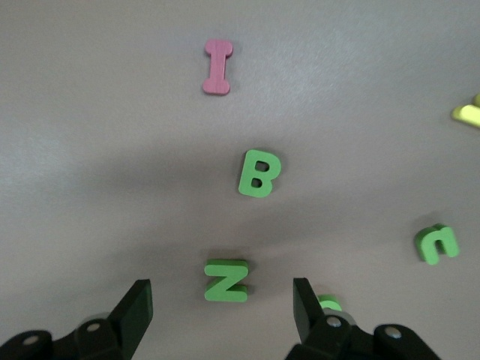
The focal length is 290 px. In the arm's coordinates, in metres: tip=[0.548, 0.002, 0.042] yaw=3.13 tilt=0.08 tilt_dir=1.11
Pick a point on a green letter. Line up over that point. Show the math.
Green letter: pixel (256, 180)
Spot straight below the gripper: (228, 251)
Gap right in the picture ≈ 0.019 m
Gap up in the picture ≈ 0.052 m
Picture right, in the arm's axes = (cos(yaw), sin(yaw)) = (cos(3.13), sin(3.13)) = (-1.000, 0.012)
Picture up, in the arm's axes = (-sin(yaw), cos(yaw)) = (-0.012, -1.000)
Move = gap right × picture right + gap up × picture up = 0.019 × (-1.000, 0.012) + 0.052 × (-0.012, -1.000) = (-0.020, -0.052) m
Target = tip + move = (0.548, 0.002) + (-0.020, -0.052) = (0.528, -0.050) m
Length of the move = √((-0.020)² + (-0.052)²) = 0.056 m
Lined up before moving (within 0.02 m)? 0.056 ≥ 0.02, so no
